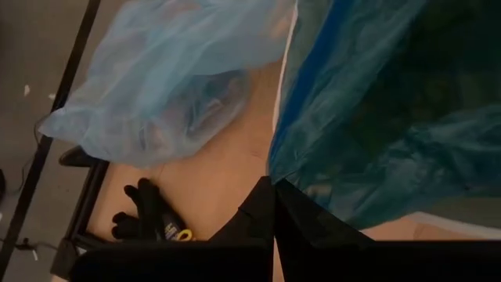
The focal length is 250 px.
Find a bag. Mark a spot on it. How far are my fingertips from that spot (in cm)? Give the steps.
Where the fingertips would meet: at (275, 187), depth: about 11.0 cm
Bag: at (160, 96), depth: about 33.9 cm
Forward = object depth - fingertip depth = 33.9 - 11.0 = 22.9 cm
Right of the fingertips: about -13.3 cm
Down from the fingertips: about -8.1 cm
Distance = sqrt(forward^2 + right^2 + down^2) = sqrt(22.9^2 + (-13.3)^2 + (-8.1)^2) = 27.7 cm
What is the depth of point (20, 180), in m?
1.46
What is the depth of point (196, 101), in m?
0.38
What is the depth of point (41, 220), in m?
1.44
